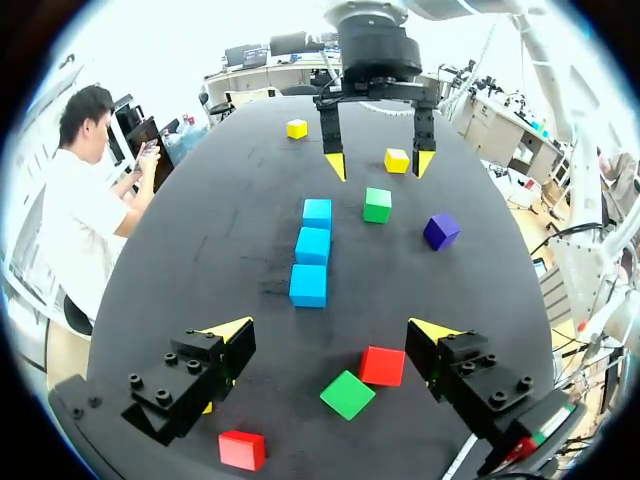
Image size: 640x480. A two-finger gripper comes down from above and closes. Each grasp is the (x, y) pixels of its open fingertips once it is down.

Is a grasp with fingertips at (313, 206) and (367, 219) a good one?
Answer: No

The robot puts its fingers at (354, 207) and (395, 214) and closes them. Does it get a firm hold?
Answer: Yes

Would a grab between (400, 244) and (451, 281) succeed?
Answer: No

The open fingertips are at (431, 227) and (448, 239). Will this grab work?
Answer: No

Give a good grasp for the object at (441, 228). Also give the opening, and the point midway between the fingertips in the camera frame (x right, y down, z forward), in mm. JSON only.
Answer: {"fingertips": [[424, 217], [451, 257]], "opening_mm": 64, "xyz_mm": [135, -10, 238]}

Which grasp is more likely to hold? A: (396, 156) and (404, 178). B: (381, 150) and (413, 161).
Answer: A

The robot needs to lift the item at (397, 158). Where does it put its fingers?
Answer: [[377, 160], [412, 170]]

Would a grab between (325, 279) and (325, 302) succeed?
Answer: No

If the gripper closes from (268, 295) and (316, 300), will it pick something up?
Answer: No

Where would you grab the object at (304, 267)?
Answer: [[283, 289], [337, 291]]

